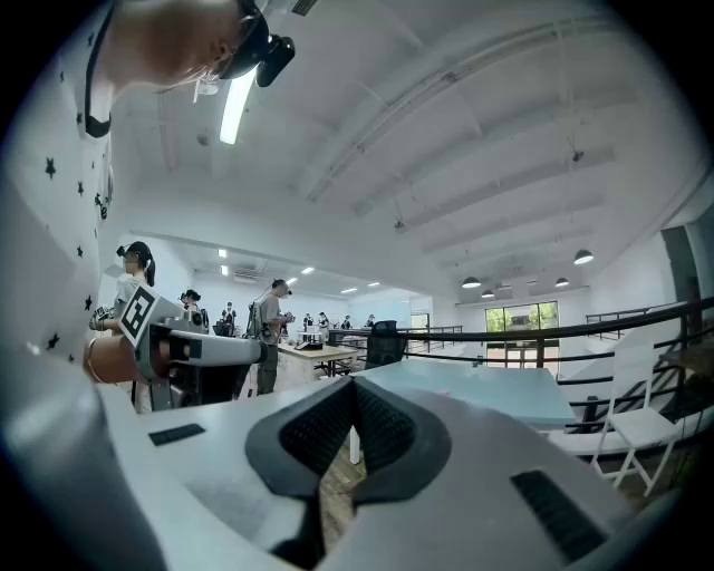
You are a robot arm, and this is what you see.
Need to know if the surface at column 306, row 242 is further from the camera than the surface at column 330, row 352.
yep
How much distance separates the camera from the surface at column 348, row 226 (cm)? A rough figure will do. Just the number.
358
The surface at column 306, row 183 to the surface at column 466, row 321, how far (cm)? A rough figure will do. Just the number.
789
